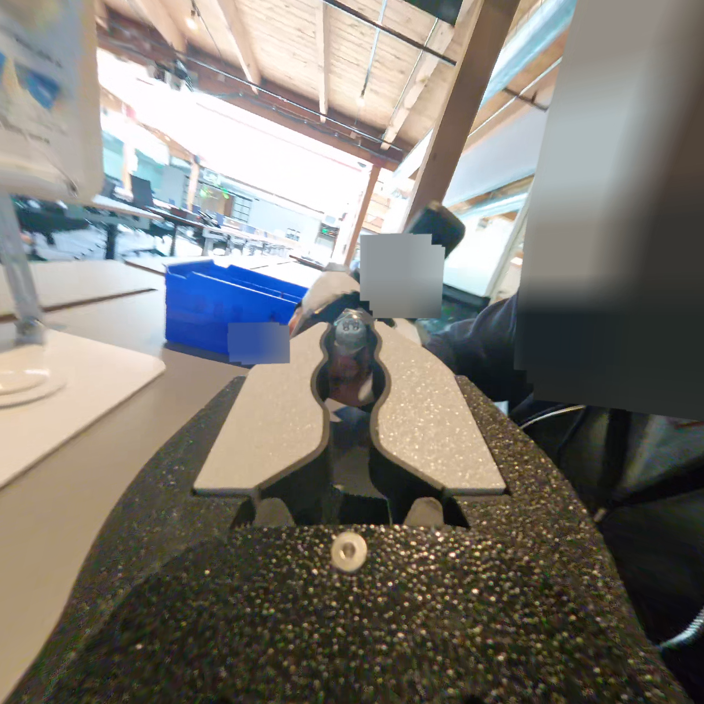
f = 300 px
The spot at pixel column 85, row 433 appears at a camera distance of 219 millimeters.
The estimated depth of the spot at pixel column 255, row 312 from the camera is 401 millimeters.
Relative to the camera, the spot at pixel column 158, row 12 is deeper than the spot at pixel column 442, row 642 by 4061 millimeters.
